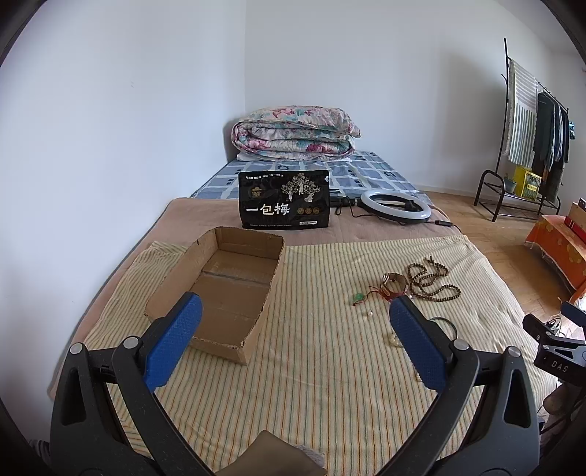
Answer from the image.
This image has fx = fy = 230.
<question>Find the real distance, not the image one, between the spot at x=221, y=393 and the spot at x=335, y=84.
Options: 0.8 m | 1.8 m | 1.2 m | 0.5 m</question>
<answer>1.8 m</answer>
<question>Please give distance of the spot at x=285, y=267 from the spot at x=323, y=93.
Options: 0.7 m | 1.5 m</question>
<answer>1.5 m</answer>
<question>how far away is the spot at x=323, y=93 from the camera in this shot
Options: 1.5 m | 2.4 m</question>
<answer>1.5 m</answer>
